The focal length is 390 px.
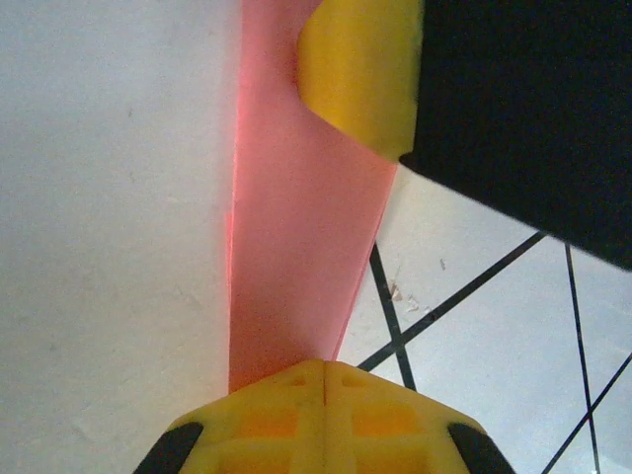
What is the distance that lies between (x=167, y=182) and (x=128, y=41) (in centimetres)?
2.6

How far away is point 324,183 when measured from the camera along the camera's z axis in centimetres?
9.3

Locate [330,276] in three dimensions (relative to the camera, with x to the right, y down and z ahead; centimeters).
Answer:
(0.4, 0.9, 9.7)

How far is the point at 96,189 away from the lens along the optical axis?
2.69 inches

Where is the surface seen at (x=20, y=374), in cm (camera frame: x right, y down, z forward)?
(-4.9, 2.2, 6.4)

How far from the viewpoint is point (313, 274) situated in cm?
9.4

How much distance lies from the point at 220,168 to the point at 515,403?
0.142 m

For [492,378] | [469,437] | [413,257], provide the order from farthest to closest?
[492,378], [413,257], [469,437]

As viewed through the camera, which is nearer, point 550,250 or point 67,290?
point 67,290

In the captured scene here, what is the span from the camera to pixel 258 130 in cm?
8.4

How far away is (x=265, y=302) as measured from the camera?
88mm

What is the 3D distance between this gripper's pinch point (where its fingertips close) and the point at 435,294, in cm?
4.7

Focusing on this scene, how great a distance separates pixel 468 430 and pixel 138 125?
77mm

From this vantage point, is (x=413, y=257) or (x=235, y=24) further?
(x=413, y=257)

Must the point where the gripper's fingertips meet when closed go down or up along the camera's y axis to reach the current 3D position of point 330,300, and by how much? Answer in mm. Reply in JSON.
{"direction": "up", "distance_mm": 19}

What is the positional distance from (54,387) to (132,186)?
38 millimetres

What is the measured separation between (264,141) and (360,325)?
2.09 inches

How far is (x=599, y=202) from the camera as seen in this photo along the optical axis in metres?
0.045

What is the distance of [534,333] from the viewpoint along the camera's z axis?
0.502 feet

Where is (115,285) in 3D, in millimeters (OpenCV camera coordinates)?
(-36, 9, 71)

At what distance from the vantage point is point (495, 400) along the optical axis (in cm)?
14.1

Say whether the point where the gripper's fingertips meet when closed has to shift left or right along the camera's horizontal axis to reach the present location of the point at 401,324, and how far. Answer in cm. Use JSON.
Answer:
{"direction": "right", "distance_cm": 2.4}

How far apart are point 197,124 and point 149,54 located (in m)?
0.015

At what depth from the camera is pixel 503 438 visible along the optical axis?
145mm

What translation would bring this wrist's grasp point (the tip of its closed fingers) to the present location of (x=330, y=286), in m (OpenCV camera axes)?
(0.003, -0.022, 0.003)

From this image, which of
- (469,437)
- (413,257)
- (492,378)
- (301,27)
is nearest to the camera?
(469,437)

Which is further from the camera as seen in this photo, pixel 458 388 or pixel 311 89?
pixel 458 388
